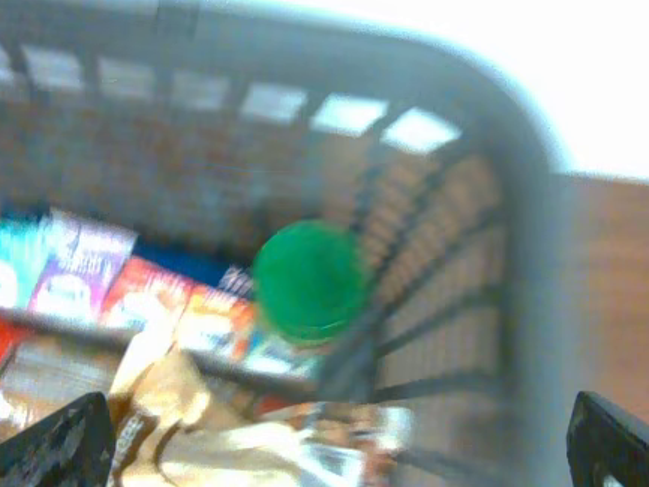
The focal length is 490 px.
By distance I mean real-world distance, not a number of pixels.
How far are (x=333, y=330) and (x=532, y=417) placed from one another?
0.503ft

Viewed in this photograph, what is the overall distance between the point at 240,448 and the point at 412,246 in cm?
17.0

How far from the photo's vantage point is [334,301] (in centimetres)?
30.3

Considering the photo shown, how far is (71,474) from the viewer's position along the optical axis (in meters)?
0.073

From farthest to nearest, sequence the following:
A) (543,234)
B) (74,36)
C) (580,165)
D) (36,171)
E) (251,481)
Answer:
1. (580,165)
2. (36,171)
3. (251,481)
4. (74,36)
5. (543,234)

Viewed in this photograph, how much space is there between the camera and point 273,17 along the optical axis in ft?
0.713

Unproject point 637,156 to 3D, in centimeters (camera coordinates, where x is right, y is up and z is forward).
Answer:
(30.9, 8.6, 46.4)

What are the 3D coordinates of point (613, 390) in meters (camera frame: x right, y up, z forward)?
(0.264, -0.134, 0.432)

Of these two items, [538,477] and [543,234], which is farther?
[543,234]

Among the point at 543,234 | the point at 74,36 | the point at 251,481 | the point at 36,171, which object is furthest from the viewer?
the point at 36,171

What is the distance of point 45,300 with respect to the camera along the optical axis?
36.7 cm

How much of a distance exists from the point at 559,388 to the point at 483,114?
0.378ft

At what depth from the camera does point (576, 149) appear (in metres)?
0.467

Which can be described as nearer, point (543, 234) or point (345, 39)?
point (543, 234)

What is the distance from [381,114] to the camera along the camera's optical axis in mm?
235

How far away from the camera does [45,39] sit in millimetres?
240

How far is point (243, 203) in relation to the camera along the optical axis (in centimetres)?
34.2

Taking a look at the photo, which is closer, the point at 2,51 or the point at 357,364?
the point at 2,51

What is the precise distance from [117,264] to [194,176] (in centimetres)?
11.1

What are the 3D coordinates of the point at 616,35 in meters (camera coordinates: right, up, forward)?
(0.209, 0.149, 0.335)

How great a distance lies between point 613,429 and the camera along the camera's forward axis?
7.4 centimetres

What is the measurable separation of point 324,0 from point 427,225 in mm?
189

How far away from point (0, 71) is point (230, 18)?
14.3cm
